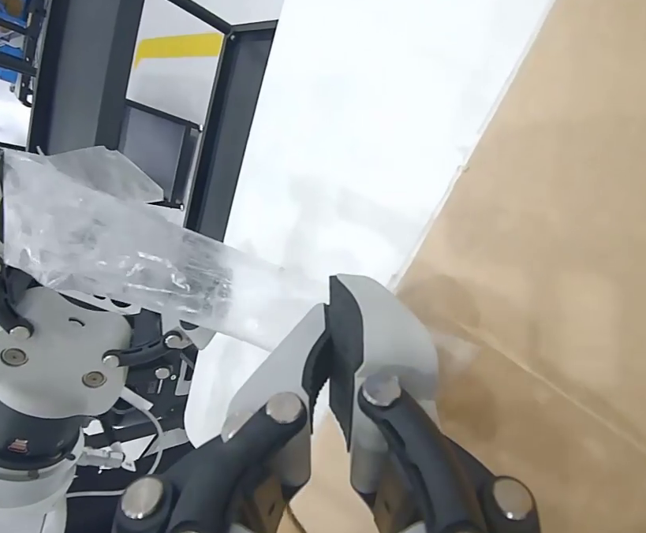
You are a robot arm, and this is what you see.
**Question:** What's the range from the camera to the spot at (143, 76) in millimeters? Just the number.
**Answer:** 1863

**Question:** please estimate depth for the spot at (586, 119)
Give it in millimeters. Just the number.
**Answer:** 95

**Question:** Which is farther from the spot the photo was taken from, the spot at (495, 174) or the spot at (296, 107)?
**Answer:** spot at (296, 107)

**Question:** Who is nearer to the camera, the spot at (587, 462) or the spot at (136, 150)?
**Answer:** spot at (587, 462)

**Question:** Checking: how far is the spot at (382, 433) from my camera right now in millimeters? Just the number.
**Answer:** 74

